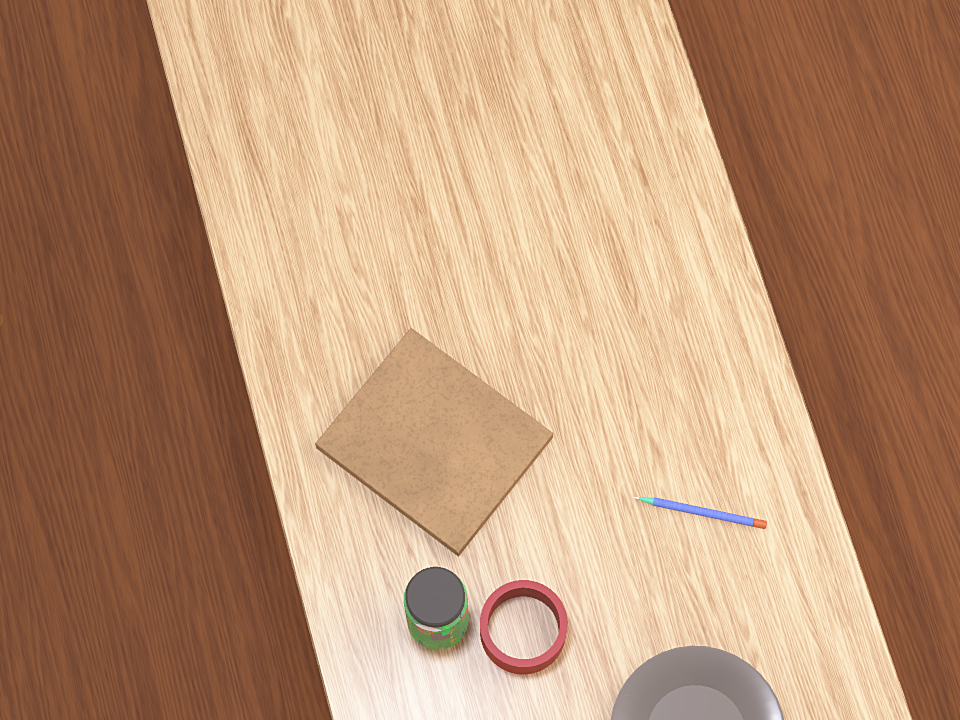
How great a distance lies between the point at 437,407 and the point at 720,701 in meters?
0.440

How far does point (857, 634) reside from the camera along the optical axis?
7.589 feet

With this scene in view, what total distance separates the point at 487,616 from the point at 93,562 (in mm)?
1169

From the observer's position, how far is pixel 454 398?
7.776ft

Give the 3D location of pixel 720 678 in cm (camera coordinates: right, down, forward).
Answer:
(25.5, 33.8, 229.0)

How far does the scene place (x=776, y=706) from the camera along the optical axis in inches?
89.47

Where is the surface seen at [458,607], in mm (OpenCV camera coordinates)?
(-22, 251, 2187)

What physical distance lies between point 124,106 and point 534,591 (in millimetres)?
1518

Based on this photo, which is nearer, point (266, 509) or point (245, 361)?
point (245, 361)

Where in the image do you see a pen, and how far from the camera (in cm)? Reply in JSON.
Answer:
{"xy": [704, 512], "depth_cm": 234.4}

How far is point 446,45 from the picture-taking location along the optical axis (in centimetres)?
252.2

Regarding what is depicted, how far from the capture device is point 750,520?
234.1 cm

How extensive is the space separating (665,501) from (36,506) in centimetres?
130.1

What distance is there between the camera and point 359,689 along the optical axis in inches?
90.40

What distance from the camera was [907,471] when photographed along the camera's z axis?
3318 mm

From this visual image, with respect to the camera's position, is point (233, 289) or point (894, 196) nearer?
point (233, 289)

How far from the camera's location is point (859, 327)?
3.388 metres

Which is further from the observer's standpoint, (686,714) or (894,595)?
(894,595)
